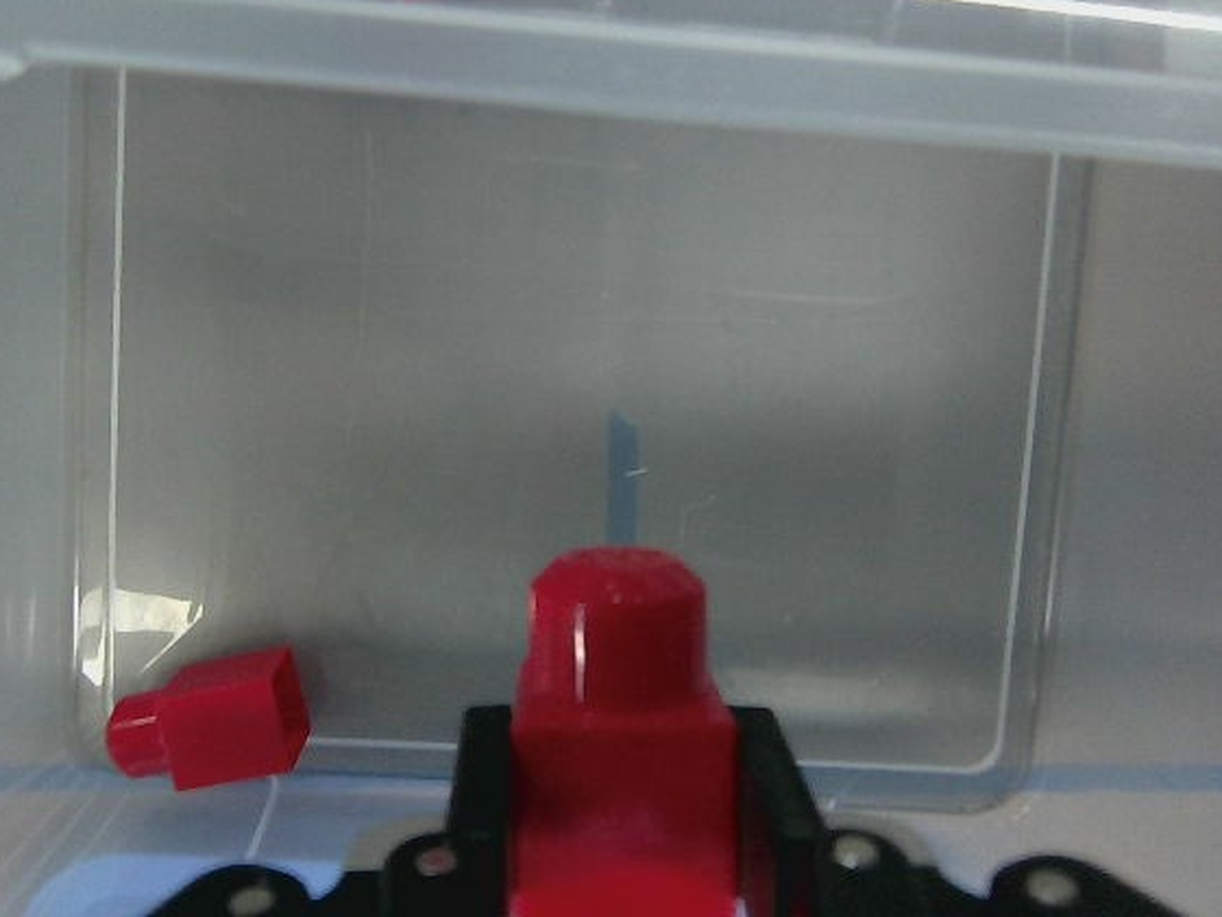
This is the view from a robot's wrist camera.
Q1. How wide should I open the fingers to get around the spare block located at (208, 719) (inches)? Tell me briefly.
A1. Approximately 1.5 inches.

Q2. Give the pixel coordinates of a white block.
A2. I can't answer that: there isn't a white block in the photo.

